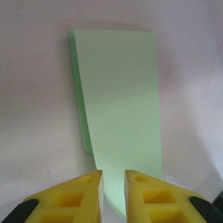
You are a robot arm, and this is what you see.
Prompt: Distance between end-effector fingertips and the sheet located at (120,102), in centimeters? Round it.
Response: 10 cm

